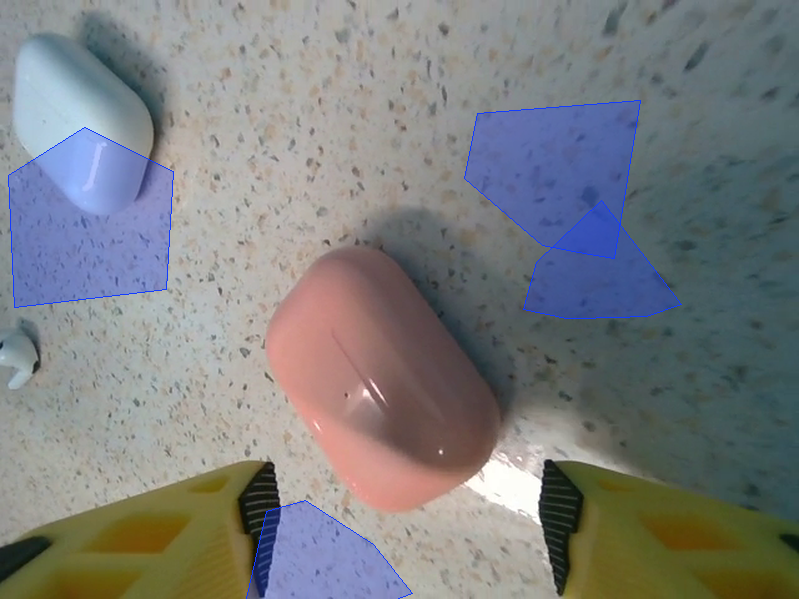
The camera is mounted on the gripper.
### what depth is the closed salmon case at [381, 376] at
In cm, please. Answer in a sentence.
The camera is separated from the closed salmon case at [381, 376] by 10.1 cm.

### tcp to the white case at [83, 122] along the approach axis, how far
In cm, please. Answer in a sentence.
Measured along the approach axis, the fingertips are short of the white case at [83, 122] by 8.7 cm.

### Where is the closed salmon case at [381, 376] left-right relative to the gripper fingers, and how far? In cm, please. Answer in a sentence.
The lateral shift required before the jaws line up with the closed salmon case at [381, 376] is 0.6 cm left.

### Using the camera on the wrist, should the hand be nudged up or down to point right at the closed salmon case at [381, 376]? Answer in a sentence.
In the wrist camera frame, the gripper points at the closed salmon case at [381, 376] by going up.

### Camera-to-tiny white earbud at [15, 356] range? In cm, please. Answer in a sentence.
The photo places the tiny white earbud at [15, 356] at a depth of 22.2 cm.

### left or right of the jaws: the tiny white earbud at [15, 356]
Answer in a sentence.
The side of the gripper that the tiny white earbud at [15, 356] is on is the left.

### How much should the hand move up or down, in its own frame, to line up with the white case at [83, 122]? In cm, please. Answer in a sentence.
Relative to where the jaws point in the wrist view, the white case at [83, 122] is 5.7 cm up.

